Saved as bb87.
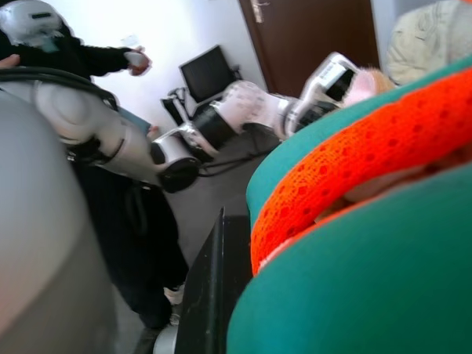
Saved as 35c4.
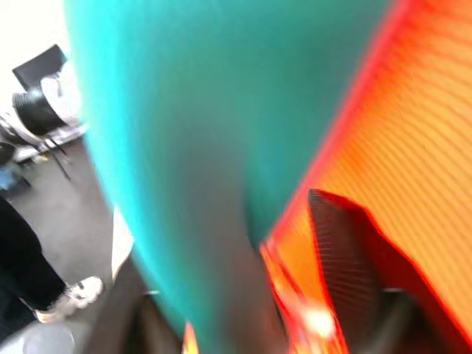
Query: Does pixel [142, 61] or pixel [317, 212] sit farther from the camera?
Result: pixel [317, 212]
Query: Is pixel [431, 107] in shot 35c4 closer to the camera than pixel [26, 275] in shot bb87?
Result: yes
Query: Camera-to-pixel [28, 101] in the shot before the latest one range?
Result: 26.4 cm
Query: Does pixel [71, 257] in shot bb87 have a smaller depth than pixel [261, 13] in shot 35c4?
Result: no
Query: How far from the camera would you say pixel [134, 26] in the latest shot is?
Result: 6.4 cm
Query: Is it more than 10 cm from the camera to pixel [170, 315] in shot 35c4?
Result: no
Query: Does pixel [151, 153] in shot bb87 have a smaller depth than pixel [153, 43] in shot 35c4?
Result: no
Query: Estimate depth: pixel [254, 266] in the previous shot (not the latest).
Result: 7.0 cm
